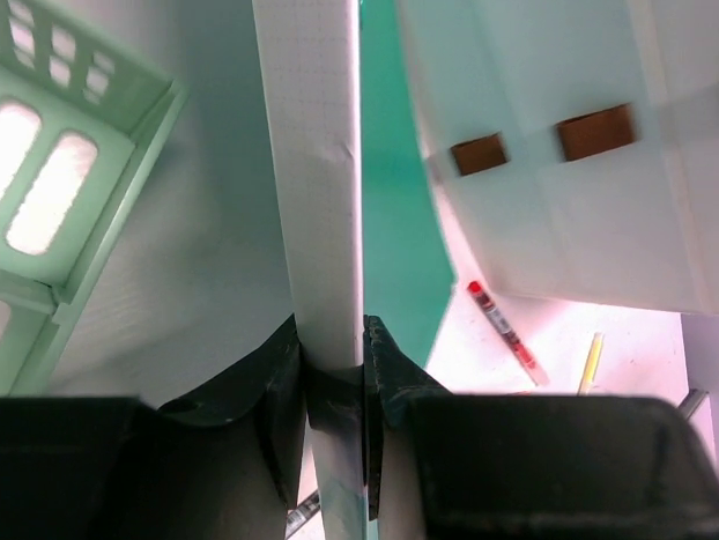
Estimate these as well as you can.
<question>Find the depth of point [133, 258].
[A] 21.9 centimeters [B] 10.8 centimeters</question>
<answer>A</answer>
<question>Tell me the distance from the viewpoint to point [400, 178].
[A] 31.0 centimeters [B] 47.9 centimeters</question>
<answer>A</answer>
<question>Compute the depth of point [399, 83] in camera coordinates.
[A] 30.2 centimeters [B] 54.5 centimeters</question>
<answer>A</answer>
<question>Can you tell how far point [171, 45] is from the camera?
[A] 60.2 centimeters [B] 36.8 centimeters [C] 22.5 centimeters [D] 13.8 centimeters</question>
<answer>C</answer>
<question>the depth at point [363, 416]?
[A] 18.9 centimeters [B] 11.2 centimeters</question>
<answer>B</answer>
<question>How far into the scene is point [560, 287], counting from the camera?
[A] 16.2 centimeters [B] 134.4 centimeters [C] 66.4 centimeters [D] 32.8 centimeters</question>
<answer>D</answer>
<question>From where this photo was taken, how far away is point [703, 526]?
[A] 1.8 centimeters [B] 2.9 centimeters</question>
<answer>B</answer>
